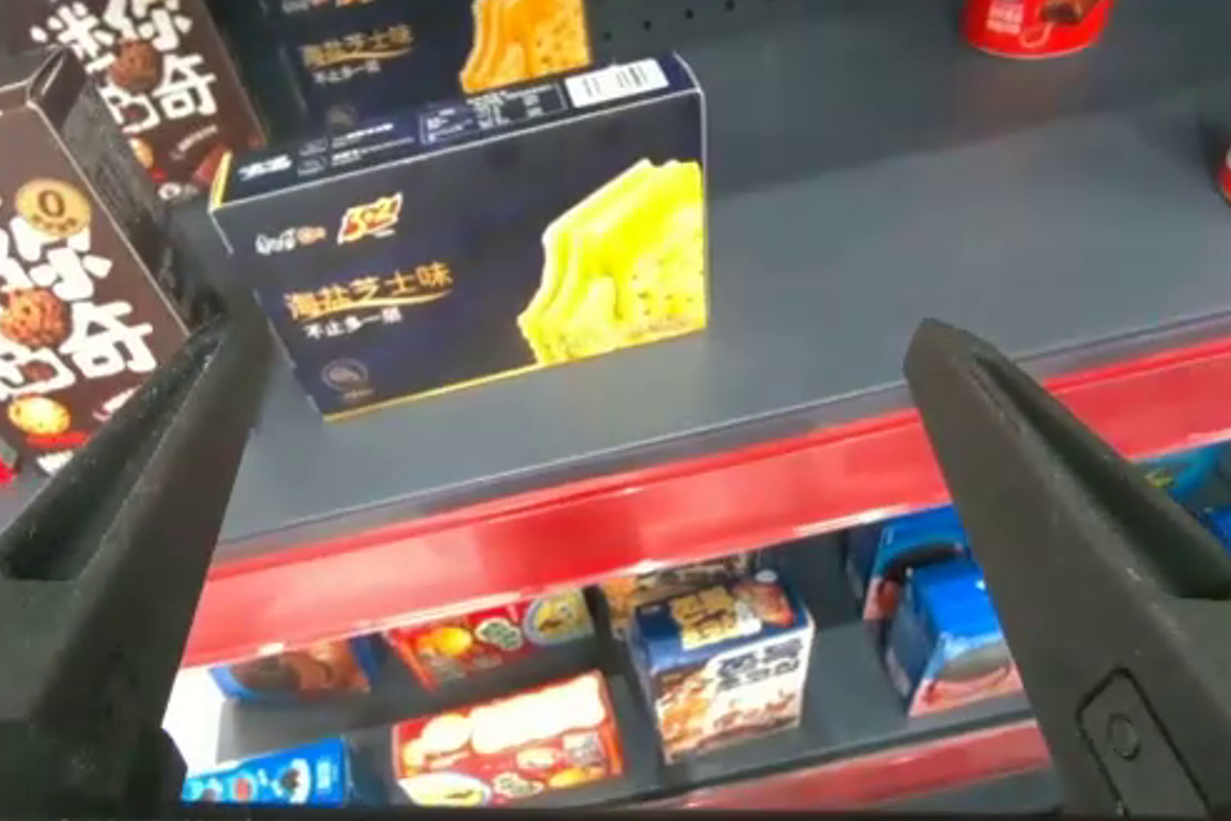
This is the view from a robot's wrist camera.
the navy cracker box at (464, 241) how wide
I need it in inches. 4.2 in
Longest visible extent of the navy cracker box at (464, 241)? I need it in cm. 16.2 cm
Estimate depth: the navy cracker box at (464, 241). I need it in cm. 28.3 cm
